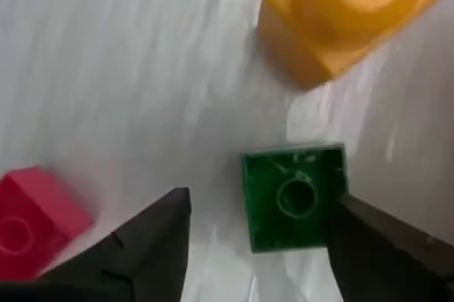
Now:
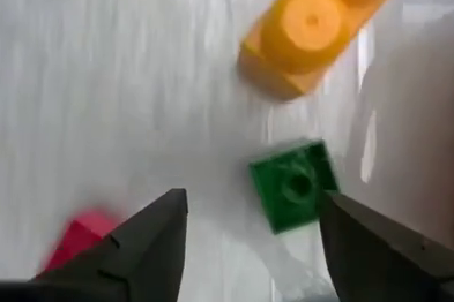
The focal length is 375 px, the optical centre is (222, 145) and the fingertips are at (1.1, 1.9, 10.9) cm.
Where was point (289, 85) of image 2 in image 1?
[316, 65]
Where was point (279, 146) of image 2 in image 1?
[285, 142]
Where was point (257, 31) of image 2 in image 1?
out of view
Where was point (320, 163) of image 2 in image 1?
[333, 173]
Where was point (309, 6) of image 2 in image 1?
out of view
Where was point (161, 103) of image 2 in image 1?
[150, 65]
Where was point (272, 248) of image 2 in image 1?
[247, 265]
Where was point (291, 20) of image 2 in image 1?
out of view
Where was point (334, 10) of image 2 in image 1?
out of view
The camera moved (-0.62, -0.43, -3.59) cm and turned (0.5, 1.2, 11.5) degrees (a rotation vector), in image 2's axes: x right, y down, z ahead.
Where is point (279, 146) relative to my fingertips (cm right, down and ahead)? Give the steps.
Match in image 1: (285, 142)
Lens distortion: small
Corrected for the turn = (285, 142) rotated by (-0.5, -1.2, -11.5) degrees = (275, 134)
Disparity in y = 134 − 146 = -12 px
Pixels from centre = 134 − 145 = -11 px
Depth = (focal length × move down − pixels from centre × move ahead) / disparity = (375 × (-0.43) − (-11) × (-3.59)) / (-12) = (-161.25 − 39.49) / (-12) = -200.74 / (-12) = 16.7 cm
Right of the camera = (x − centre x) × depth / focal length = (279 − 222) × 16.7 / 375 = 2.5 cm
Down from the camera = (y − centre y) × depth / focal length = (146 − 145) × 16.7 / 375 = 0.0 cm
From the fingertips = (right, down, depth) − fingertips = (2.5, 0.0, 16.7) − (1.1, 1.9, 10.9) = (1.4, -1.9, 5.8) cm
Would the fingertips close on that exact spot? no
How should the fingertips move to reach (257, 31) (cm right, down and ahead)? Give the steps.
Match in image 1: out of view, so can't triangulate
Depth ≈ 13.7 cm
Right of the camera = (x − centre x) × depth / focal length = (257 − 222) × 13.7 / 375 = 1.3 cm
Down from the camera = (y − centre y) × depth / focal length = (31 − 145) × 13.7 / 375 = -4.2 cm
From the fingertips = (right, down, depth) − fingertips = (1.3, -4.2, 13.7) − (1.1, 1.9, 10.9) = (0.2, -6.1, 2.8) cm
Would the fingertips close on that exact spot? no
